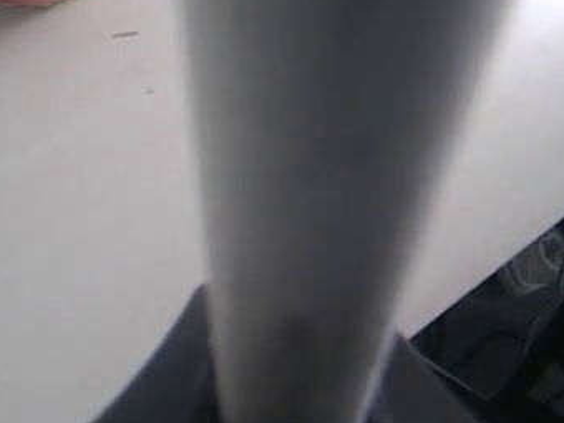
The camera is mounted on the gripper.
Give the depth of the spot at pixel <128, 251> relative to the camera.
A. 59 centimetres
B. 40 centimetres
B.
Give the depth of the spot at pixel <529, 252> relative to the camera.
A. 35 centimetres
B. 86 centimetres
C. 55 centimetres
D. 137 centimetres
C.
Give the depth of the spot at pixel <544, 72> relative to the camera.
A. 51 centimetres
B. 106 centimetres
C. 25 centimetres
A.
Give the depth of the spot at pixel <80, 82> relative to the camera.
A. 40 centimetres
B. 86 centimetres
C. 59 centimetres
A.
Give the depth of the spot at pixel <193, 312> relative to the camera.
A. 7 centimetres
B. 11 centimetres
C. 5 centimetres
B.
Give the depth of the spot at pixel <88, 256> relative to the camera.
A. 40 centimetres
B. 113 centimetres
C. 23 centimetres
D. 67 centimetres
A.
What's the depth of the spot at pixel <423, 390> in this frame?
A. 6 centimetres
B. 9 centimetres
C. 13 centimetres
B.
